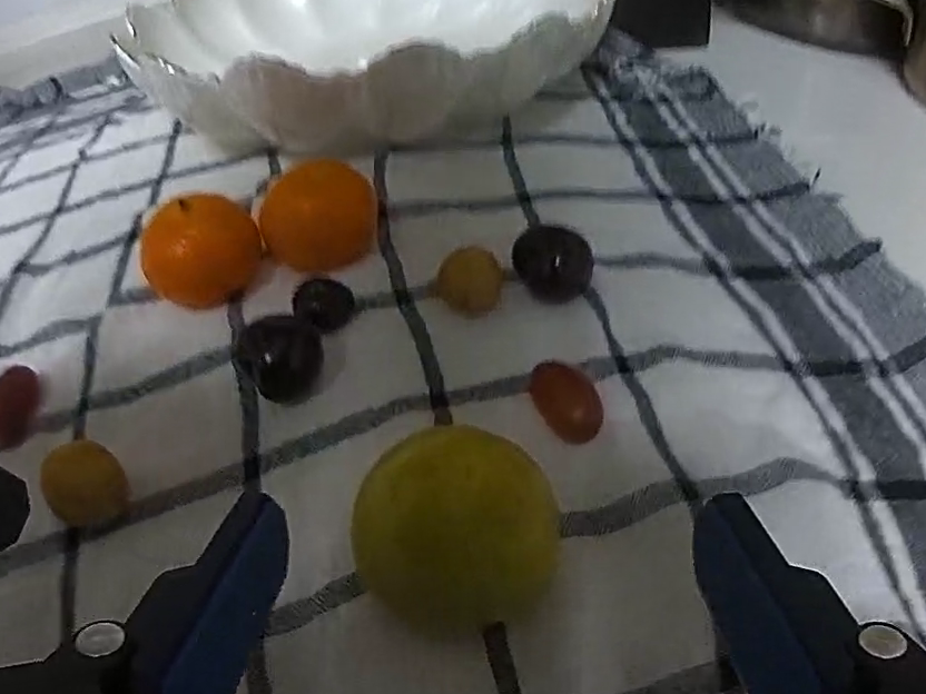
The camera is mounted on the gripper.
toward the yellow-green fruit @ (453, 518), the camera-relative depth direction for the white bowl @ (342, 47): closer
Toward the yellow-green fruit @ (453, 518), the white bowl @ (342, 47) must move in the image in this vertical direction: down.
